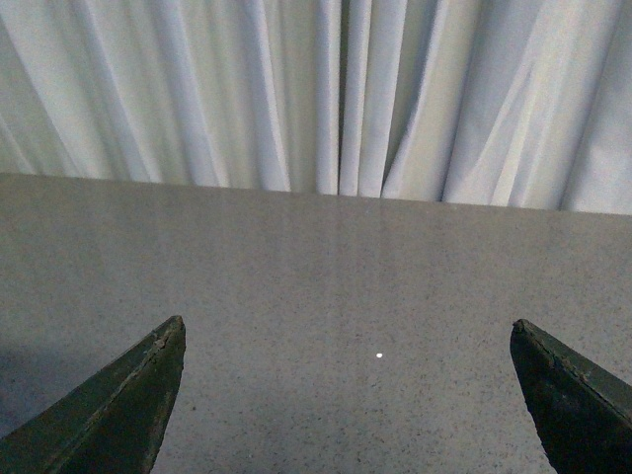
Of the spot at pixel 538,372 and the spot at pixel 2,110, which sits deeper in the scene?
(1) the spot at pixel 538,372 (2) the spot at pixel 2,110
(2) the spot at pixel 2,110
I'm checking: the spot at pixel 312,239 further than 30 in from the camera?
(1) Yes (2) No
(2) No
Which is nearer in depth, the spot at pixel 483,182 or the spot at pixel 185,399?
(1) the spot at pixel 483,182 (2) the spot at pixel 185,399
(2) the spot at pixel 185,399
Relative to the camera, is the spot at pixel 251,139 nearer than the spot at pixel 150,317?
(1) No (2) Yes
(1) No
What's the as-the-crow-flies distance from the spot at pixel 538,372 to the spot at pixel 150,317?
(1) 34 in (2) 8 in (3) 68 in (4) 17 in
(4) 17 in
What's the distance between the spot at pixel 312,239 and the spot at pixel 251,139?
(1) 9 in (2) 3 in (3) 2 in (4) 5 in
(1) 9 in
